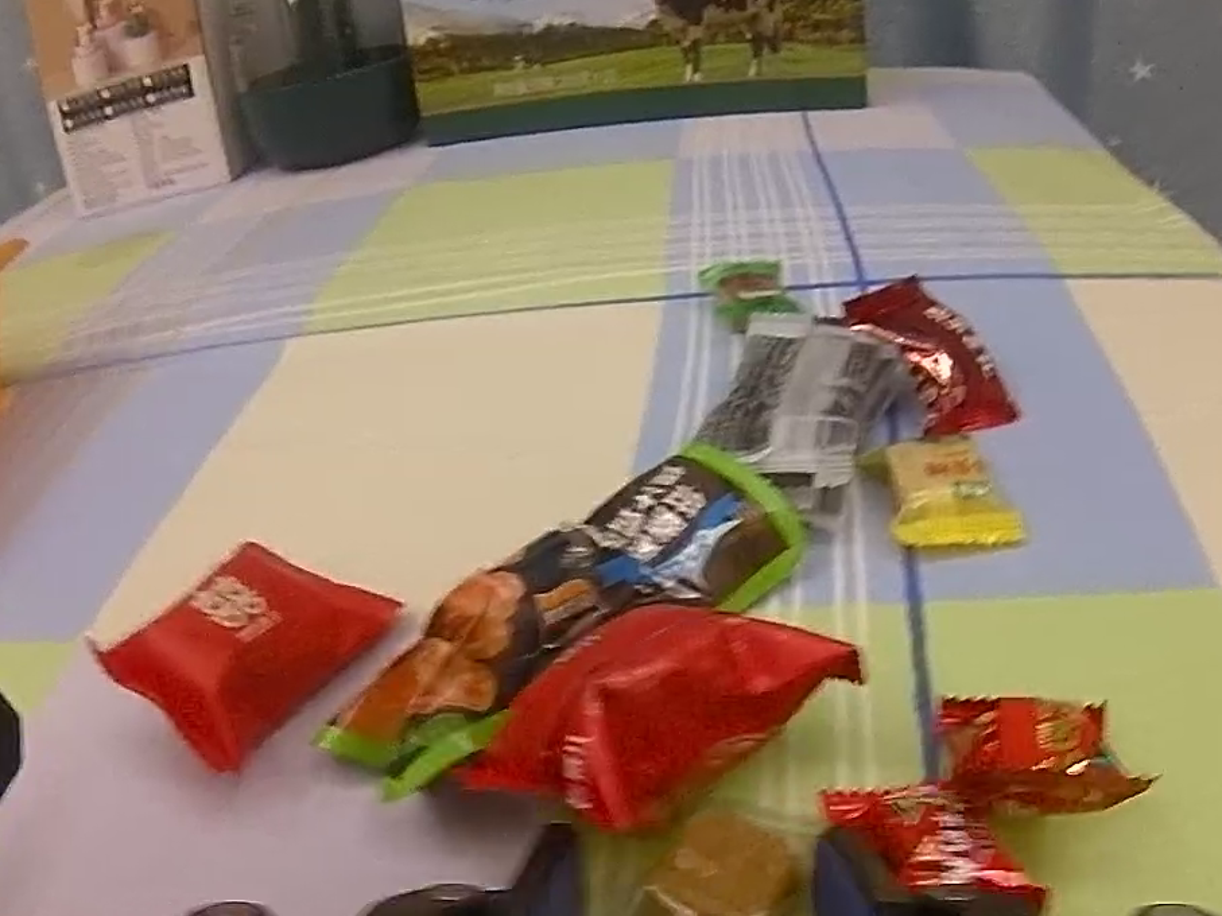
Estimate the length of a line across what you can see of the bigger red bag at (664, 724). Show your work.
Real span ≈ 3.3 cm
Endpoints: (597, 629), (707, 785)
Span in the image = √((707 − 597)² + (785 − 629)²) = 191 px
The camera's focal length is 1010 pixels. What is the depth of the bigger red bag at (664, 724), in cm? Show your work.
Distance from the camera = focal length × real span / span in the image = 1010 × 3.3 / 191 = 17.5 cm
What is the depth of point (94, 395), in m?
0.353
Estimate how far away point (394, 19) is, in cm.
52.1
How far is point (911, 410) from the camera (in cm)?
26.9
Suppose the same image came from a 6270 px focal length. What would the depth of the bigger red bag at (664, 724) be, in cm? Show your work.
Distance from the camera = focal length × real span / span in the image = 6270 × 3.3 / 191 = 108.3 cm
